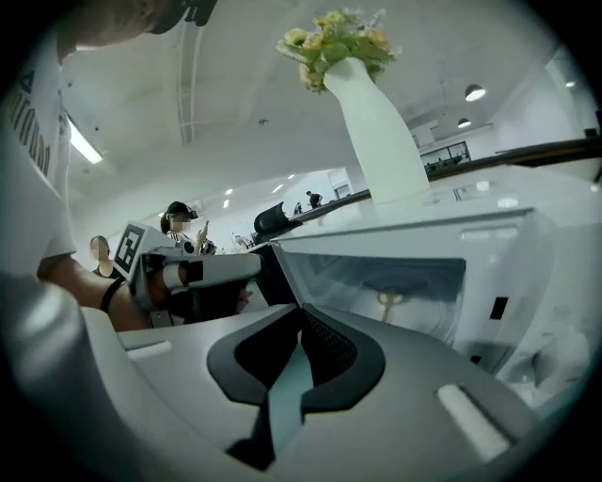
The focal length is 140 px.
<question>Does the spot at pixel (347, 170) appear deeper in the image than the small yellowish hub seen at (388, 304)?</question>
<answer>Yes</answer>
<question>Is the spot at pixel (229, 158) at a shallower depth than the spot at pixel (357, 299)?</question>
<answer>No</answer>
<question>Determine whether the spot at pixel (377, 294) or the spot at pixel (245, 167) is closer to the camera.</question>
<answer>The spot at pixel (377, 294)</answer>
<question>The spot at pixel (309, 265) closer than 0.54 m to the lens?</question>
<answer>Yes</answer>
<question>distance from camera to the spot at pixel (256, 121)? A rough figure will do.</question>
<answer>Around 2.5 m</answer>
